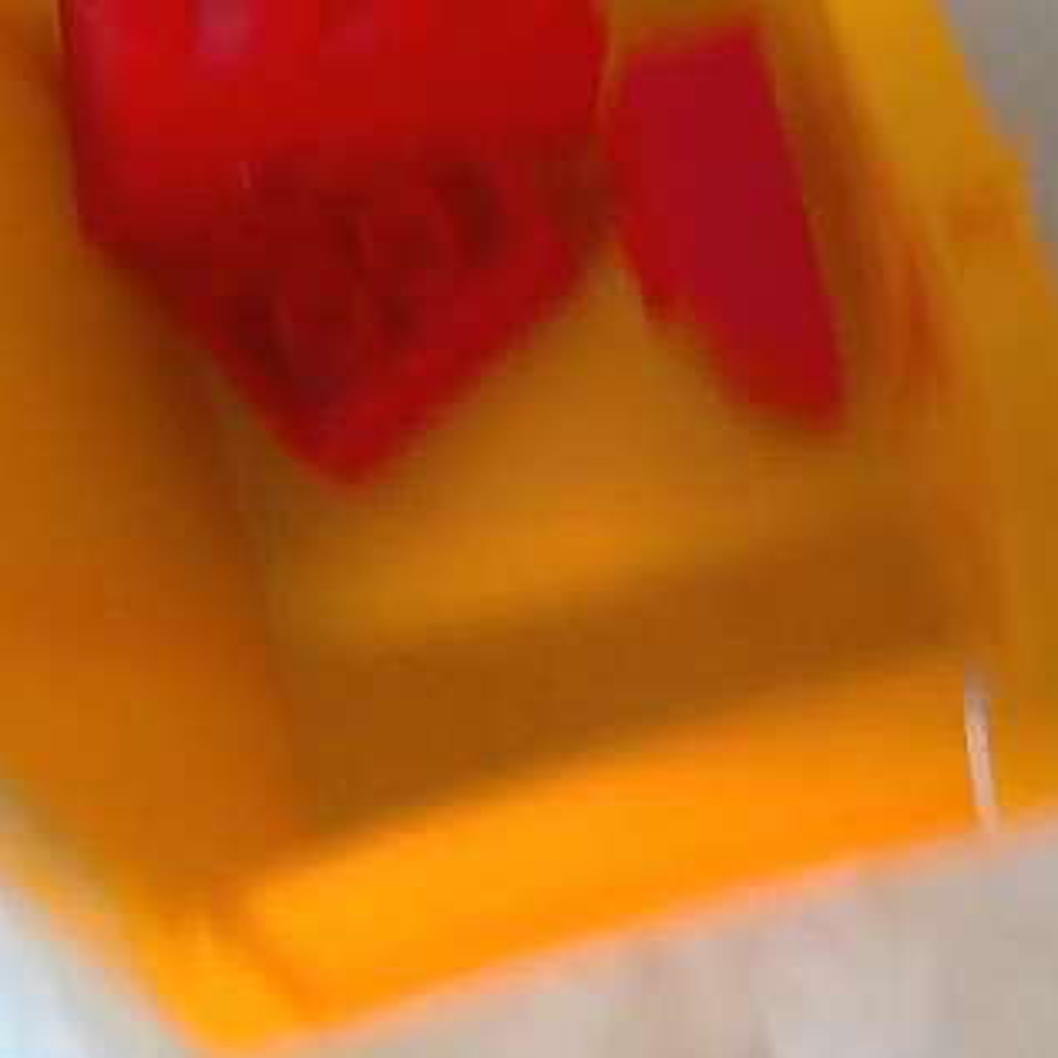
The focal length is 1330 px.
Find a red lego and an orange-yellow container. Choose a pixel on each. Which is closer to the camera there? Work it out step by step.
Red lego: pixel (707, 172), depth ~ 18.3 cm
Orange-yellow container: pixel (303, 743), depth ~ 20.5 cm
Depths: 18.3 < 20.5
Closer to the camera: red lego
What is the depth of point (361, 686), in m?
0.20
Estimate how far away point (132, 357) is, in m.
0.19
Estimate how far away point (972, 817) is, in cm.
16.0
